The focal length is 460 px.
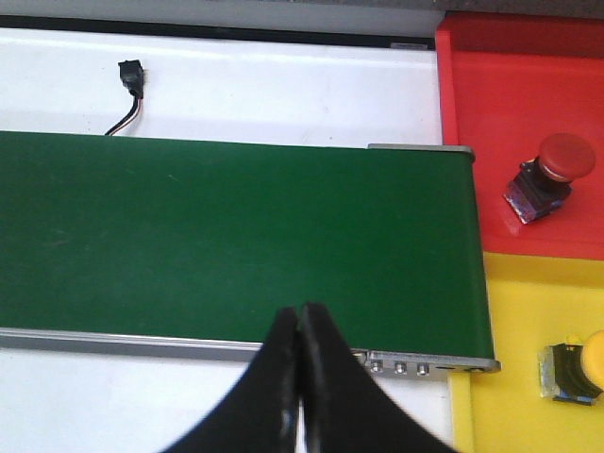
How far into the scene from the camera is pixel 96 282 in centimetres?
30.7

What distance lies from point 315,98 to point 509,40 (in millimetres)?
201

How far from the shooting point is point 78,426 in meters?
0.330

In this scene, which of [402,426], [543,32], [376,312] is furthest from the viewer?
[543,32]

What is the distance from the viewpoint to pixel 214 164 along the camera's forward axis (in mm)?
346

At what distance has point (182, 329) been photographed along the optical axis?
293 millimetres

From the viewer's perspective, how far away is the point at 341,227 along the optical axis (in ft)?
1.058

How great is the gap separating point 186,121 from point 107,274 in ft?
0.631

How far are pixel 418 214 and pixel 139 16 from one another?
37.7 cm

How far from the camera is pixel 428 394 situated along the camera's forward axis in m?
0.336

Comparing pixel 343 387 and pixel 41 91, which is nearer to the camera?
pixel 343 387

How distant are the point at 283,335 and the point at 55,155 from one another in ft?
1.053

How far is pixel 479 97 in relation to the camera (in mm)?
460

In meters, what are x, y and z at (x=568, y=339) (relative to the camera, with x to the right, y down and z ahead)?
(0.196, 0.090, 0.341)

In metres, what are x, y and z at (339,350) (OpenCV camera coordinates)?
(0.008, 0.026, 0.090)

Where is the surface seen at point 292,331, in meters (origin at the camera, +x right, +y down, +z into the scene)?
(-0.001, 0.024, 0.097)

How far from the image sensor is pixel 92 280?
308mm

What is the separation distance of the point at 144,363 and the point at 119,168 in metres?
0.147

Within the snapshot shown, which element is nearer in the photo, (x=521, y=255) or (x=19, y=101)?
(x=521, y=255)

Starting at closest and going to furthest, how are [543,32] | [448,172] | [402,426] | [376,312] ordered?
[402,426] → [376,312] → [448,172] → [543,32]

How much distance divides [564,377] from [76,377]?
34.2 centimetres

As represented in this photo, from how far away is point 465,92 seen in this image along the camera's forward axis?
18.23 inches

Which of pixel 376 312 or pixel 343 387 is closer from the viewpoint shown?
pixel 343 387
